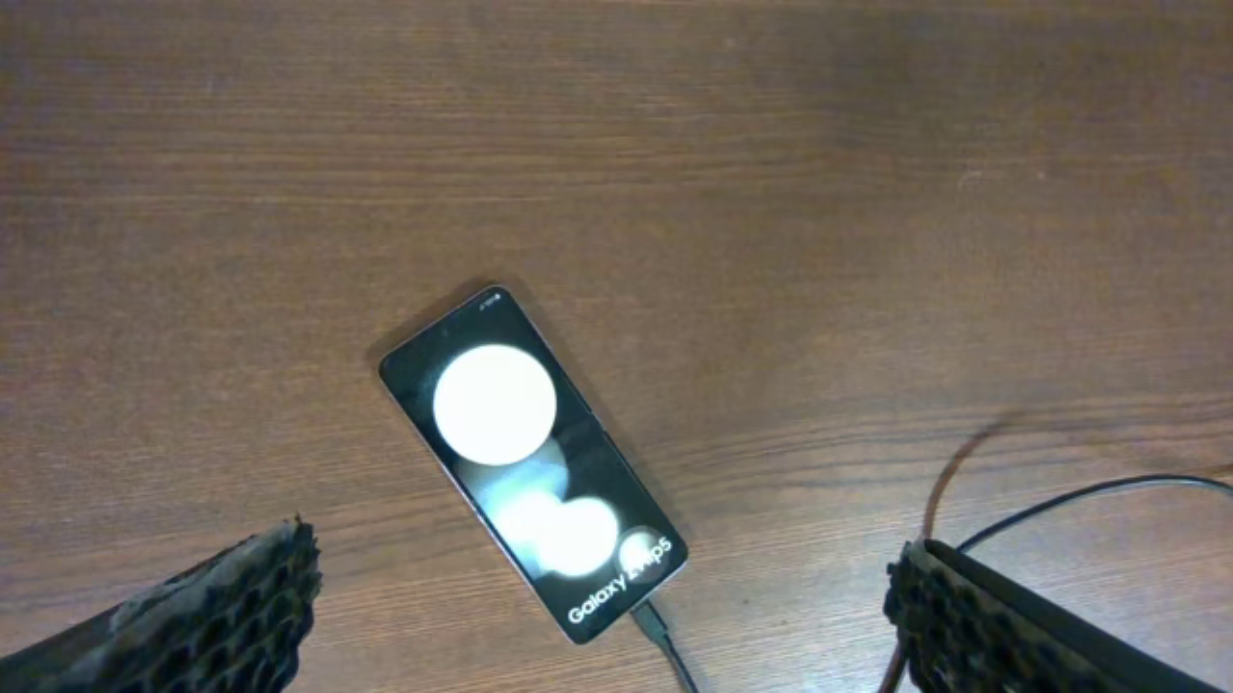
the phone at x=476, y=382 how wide 7.0 cm
